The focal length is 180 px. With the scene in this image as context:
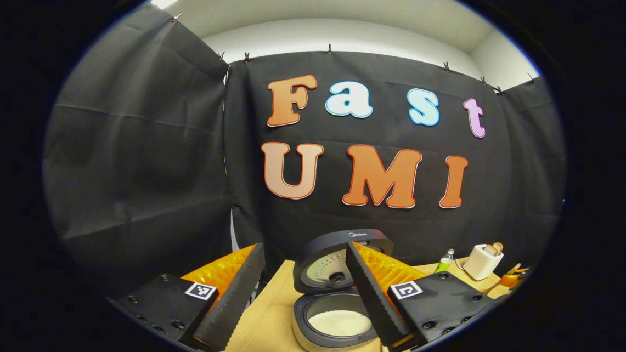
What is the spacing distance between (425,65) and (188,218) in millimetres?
1582

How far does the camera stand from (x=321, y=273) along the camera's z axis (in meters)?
0.368

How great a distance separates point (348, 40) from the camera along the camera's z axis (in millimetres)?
811

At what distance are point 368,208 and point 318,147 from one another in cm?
40.1

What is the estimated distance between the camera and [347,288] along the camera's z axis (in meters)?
0.400

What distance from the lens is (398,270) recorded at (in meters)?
0.097

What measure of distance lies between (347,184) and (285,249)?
0.563 metres

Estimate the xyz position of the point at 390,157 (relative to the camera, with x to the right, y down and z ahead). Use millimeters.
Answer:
(359, -93, 748)

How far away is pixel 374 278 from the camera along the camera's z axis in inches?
3.60

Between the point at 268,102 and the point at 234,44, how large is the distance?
721 mm

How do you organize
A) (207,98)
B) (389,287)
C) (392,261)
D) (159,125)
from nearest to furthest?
1. (389,287)
2. (392,261)
3. (159,125)
4. (207,98)

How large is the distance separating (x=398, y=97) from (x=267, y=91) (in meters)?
0.725

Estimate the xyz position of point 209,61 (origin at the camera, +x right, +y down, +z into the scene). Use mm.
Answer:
(-603, -778, 697)

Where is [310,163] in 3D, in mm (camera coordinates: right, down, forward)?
(-10, -67, 840)

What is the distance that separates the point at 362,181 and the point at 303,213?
339mm

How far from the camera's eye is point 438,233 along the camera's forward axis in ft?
2.345

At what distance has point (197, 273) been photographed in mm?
83

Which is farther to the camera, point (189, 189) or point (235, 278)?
point (189, 189)

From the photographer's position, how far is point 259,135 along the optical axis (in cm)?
92.3

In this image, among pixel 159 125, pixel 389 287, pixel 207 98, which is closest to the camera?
pixel 389 287

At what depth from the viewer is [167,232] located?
1.632 ft

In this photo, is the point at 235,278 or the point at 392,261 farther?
the point at 392,261

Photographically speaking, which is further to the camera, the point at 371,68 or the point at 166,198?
the point at 371,68
